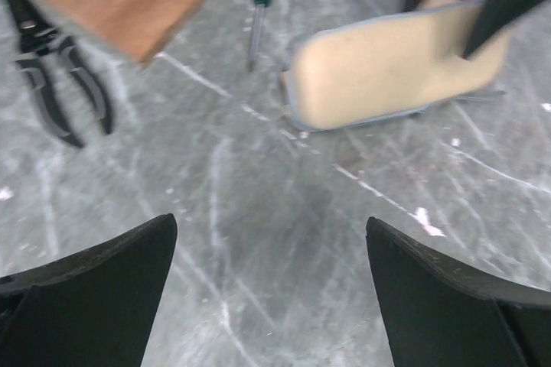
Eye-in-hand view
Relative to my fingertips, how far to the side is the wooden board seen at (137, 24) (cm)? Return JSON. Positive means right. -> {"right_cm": -13.1}
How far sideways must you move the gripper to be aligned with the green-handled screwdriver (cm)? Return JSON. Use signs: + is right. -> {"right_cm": -2.3}
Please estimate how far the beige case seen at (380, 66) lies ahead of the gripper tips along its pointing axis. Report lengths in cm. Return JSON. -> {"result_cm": 13.9}
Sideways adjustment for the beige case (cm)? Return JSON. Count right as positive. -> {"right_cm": 7.6}
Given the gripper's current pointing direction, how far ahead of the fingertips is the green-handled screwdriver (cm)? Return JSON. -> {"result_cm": 24.0}
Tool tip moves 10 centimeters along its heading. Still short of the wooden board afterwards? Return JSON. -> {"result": true}
